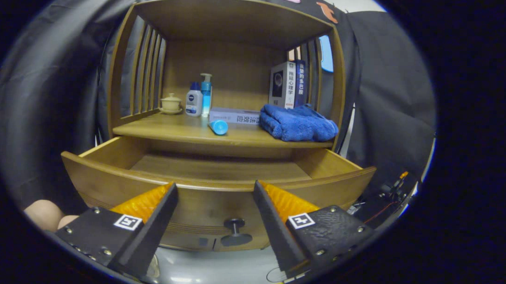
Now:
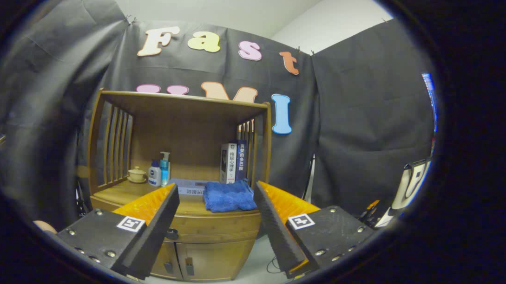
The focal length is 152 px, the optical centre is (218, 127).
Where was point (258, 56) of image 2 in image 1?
[296, 0]
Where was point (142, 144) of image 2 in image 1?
[177, 71]
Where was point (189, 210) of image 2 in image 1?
[252, 138]
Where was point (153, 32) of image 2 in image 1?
out of view
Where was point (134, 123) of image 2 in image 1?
[167, 48]
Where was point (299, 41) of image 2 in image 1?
[331, 1]
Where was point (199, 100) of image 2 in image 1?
[260, 5]
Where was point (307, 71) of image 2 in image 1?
[344, 24]
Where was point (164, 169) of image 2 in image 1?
[206, 94]
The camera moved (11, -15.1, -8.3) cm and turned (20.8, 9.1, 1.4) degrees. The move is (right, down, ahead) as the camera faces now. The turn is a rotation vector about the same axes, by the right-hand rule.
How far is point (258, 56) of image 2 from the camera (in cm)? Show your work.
Same point in image 1: (296, 0)
Lens distortion: too large to triangulate
Depth ~ 108.5 cm
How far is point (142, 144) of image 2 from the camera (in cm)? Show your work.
Same point in image 1: (177, 71)
Lens distortion: too large to triangulate
Depth ~ 70.9 cm
